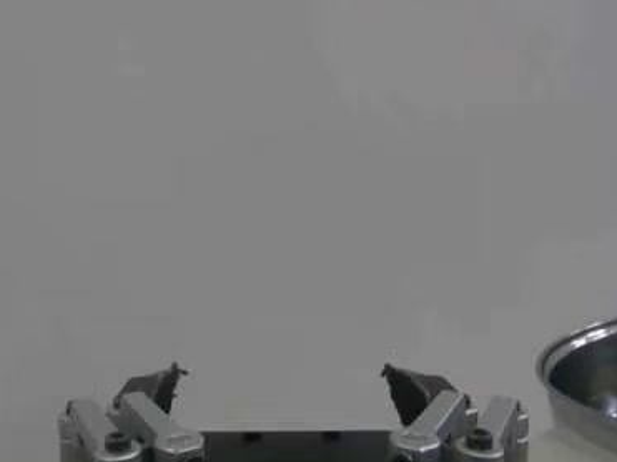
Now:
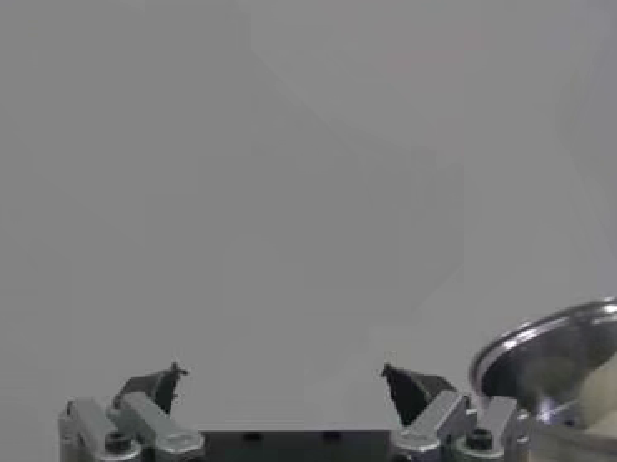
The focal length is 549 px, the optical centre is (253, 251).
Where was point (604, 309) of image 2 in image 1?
out of view
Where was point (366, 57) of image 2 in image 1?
[436, 47]
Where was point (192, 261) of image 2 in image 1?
[250, 245]
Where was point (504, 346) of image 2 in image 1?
[573, 344]
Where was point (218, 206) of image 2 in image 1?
[279, 192]
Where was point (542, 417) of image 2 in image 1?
[609, 419]
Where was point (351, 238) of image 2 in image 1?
[411, 230]
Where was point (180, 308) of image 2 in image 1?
[236, 290]
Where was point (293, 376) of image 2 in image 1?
[344, 364]
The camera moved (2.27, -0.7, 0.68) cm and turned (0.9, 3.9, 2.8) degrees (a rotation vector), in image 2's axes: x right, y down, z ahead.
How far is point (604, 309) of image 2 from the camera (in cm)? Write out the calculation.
In image 1: out of view, so can't triangulate
Depth by eye ≈ 42.7 cm
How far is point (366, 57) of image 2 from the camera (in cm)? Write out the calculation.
In image 1: (436, 47)
Lens distortion: small
Corrected for the turn = (436, 47) rotated by (-0.9, -3.9, -2.8) degrees = (385, 53)
Parallax in x = 385 - 366 = 19 px
Pixels from centre = 385 - 253 = 132 px
Depth = (focal length * move right - pixels from centre * move ahead) / parallax = (549 * 2.27 - 132 * 0.68) / 19 = (1246.23 - 89.76) / 19 = 1156.47 / 19 = 60.9 cm
